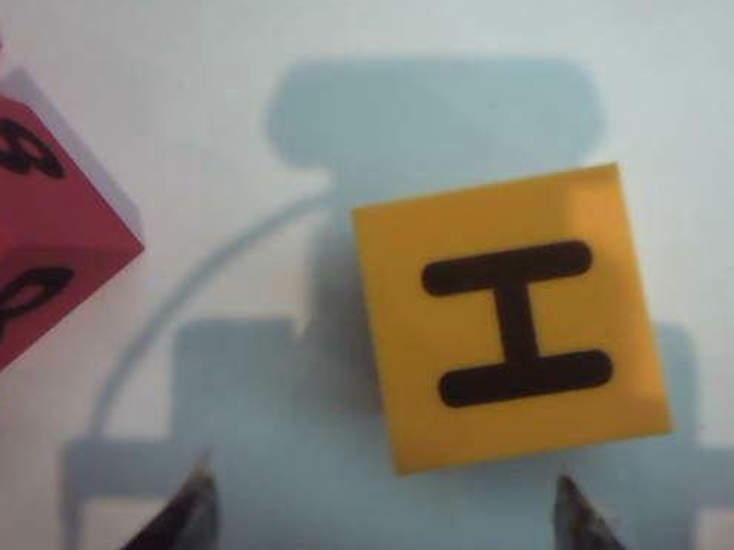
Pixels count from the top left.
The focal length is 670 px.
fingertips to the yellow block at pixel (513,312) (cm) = 4
